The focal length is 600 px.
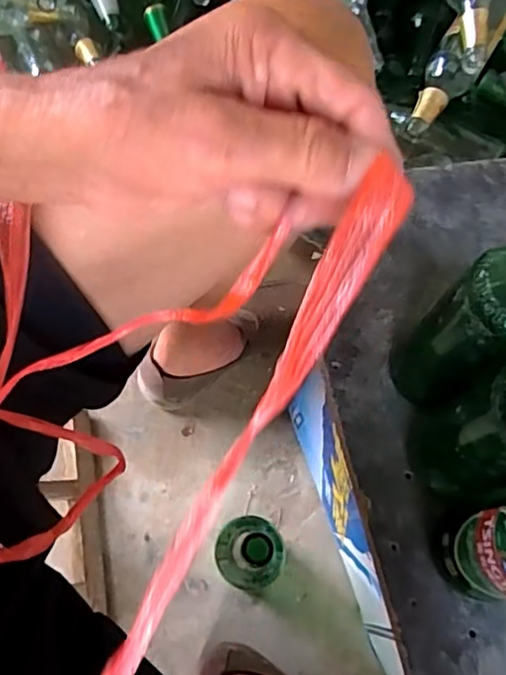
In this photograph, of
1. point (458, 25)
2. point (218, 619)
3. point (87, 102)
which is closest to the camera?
point (87, 102)

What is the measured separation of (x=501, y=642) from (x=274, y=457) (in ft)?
1.230

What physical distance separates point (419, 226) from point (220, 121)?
41.1 centimetres

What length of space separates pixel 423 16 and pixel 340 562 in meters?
0.802

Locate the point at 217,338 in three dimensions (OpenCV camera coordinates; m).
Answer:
(-0.045, 0.001, 0.695)

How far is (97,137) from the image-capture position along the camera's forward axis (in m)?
0.203

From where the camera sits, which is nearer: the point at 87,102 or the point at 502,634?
the point at 87,102

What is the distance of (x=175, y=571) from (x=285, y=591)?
0.558 meters

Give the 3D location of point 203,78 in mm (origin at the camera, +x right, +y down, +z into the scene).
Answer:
(-18, -89, 203)

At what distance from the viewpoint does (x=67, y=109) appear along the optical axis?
20.4 centimetres

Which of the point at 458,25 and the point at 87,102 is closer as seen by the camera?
the point at 87,102

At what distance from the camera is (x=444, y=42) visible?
0.878 metres

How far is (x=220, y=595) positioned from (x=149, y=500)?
0.459 feet

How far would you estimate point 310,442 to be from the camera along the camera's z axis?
73.7 cm

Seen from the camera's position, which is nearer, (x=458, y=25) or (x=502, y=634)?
(x=502, y=634)

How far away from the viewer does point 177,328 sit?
64.8 centimetres

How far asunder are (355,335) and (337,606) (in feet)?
1.247

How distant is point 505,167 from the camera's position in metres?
0.619

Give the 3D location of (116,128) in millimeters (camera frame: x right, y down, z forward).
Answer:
(-48, -71, 200)

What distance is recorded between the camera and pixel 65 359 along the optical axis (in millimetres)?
311

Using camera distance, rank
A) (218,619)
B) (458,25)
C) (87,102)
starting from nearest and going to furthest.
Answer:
(87,102), (218,619), (458,25)

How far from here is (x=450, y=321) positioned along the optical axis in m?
0.395

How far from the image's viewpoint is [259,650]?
2.293 feet
